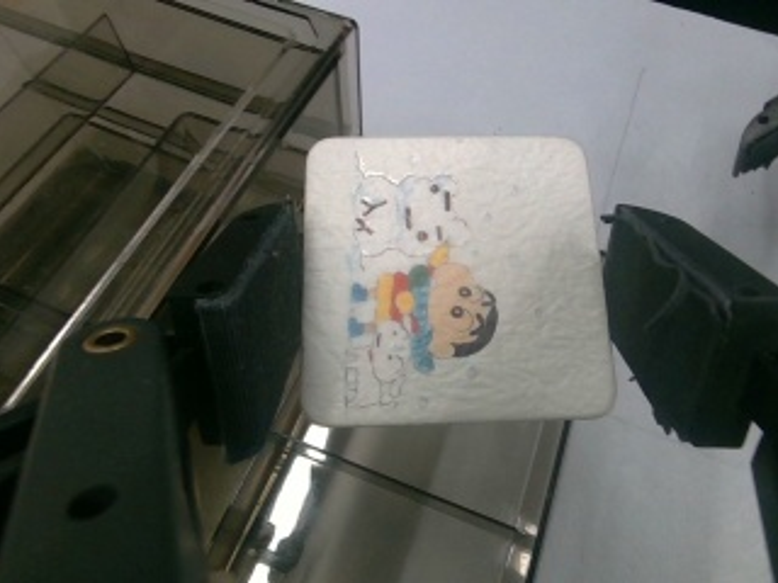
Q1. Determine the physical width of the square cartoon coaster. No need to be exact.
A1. 5 cm.

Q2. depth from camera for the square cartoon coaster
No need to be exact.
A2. 9 cm.

